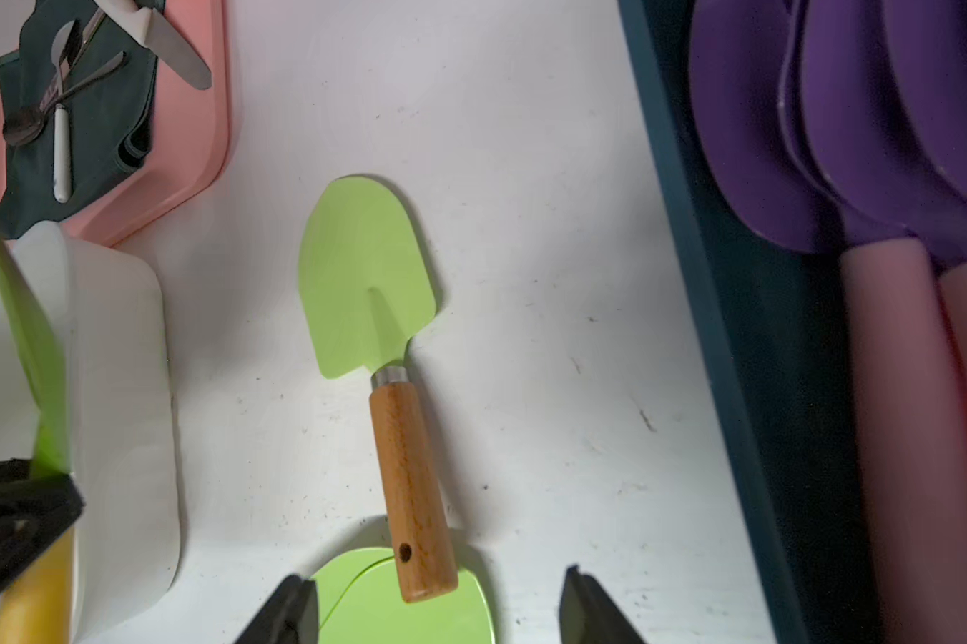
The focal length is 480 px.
Query: If fog creeps into the image from the top edge, which of the single shovel or the purple shovels is swallowed first?
A. the single shovel
B. the purple shovels
Result: B
Query: If you cut the picture in two and binned the half with the purple shovels, which half, left or right, did you bin?
A. left
B. right
Result: B
Query: In image pixels, stepping by dx = x of the purple shovels minus x of the single shovel moves you which way, left or right?
A. right
B. left
Result: A
